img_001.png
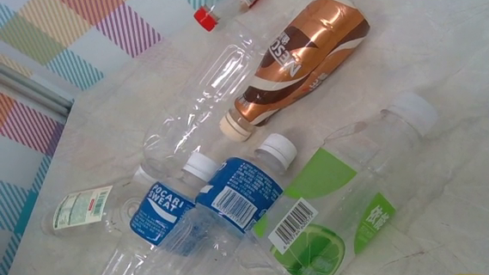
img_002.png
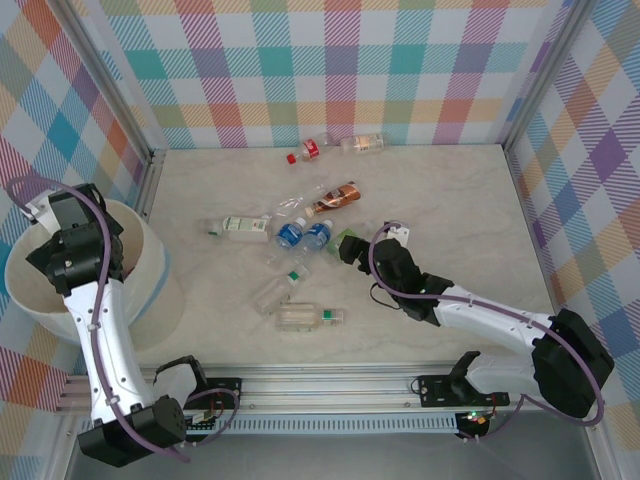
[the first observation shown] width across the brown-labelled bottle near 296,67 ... 5.4 centimetres
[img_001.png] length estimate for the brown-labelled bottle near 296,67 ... 16.4 centimetres
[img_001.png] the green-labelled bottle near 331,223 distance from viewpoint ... 19.9 centimetres
